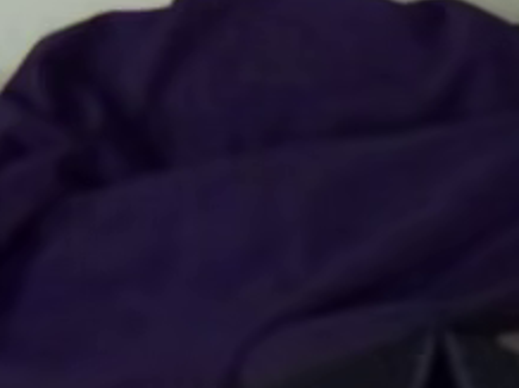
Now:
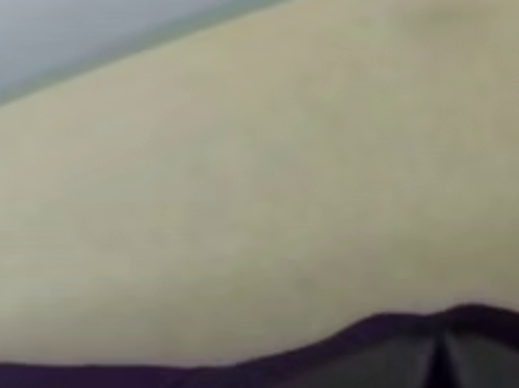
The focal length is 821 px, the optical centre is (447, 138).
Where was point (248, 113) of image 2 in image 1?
out of view
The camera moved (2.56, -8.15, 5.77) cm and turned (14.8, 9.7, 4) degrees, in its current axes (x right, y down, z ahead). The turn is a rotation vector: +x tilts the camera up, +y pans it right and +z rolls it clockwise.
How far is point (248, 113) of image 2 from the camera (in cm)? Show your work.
Match in image 1: out of view, so can't triangulate
Depth by eye ≈ 34.6 cm
